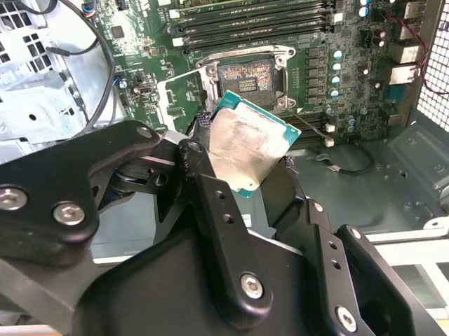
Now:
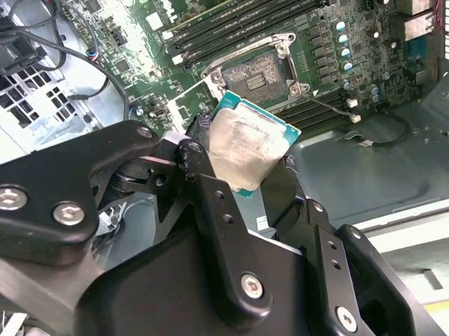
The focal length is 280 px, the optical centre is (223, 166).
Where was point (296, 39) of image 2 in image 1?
[295, 55]
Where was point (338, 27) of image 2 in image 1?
[335, 55]
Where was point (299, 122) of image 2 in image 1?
hidden
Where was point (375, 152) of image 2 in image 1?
[340, 178]
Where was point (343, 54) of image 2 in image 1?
[333, 81]
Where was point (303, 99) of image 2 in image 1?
[287, 113]
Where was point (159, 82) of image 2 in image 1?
[151, 59]
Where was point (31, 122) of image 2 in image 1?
[0, 63]
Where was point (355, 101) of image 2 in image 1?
[333, 126]
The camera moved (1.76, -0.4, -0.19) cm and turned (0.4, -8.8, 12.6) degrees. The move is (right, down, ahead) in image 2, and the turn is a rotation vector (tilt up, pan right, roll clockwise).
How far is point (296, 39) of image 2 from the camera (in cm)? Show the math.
Same point in image 1: (295, 55)
Lens distortion: small
Corrected for the turn = (295, 55) rotated by (-0.4, 8.8, -12.6) degrees = (315, 34)
Parallax in x = 315 − 296 = 19 px
Pixels from centre = 315 − 223 = 92 px
Depth = (focal length × move right − pixels from centre × move ahead) ÷ parallax = (280 × 1.76 − 92 × (-0.19)) ÷ 19 = (492.8 − (-17.48)) ÷ 19 = 510.28 ÷ 19 = 26.9 cm
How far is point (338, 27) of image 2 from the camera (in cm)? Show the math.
Same point in image 1: (335, 55)
Lens distortion: small
Corrected for the turn = (335, 55) rotated by (-0.4, 8.8, -12.6) degrees = (358, 21)
Parallax in x = 358 − 338 = 20 px
Pixels from centre = 358 − 223 = 135 px
Depth = (focal length × move right − pixels from centre × move ahead) ÷ parallax = (280 × 1.76 − 135 × (-0.19)) ÷ 20 = (492.8 − (-25.65)) ÷ 20 = 518.45 ÷ 20 = 25.9 cm
